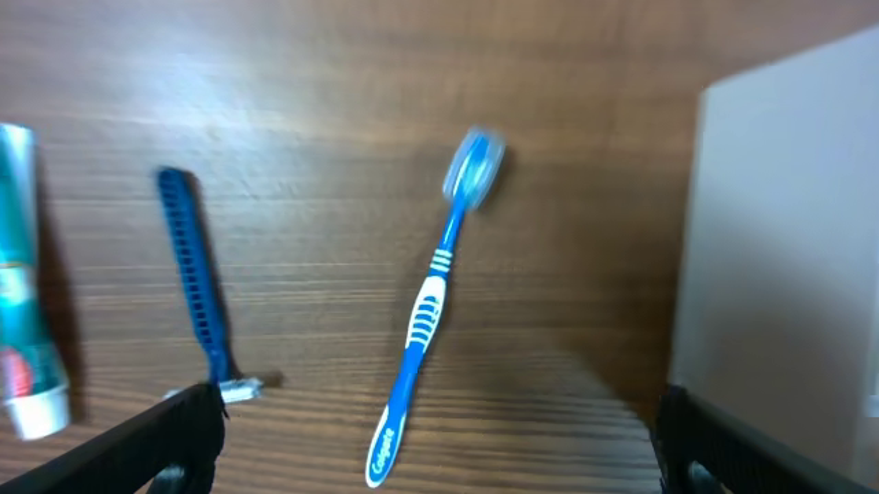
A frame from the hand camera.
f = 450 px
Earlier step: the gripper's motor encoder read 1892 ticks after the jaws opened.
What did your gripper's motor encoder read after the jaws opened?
1892 ticks
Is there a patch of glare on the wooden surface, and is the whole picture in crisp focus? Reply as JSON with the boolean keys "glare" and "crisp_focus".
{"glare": true, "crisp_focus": false}
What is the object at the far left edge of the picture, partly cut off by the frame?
It appears to be a teal tube with a white cap, likely toothpaste.
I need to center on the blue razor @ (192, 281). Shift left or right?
Left.
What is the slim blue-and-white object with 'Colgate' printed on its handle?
It is a toothbrush.
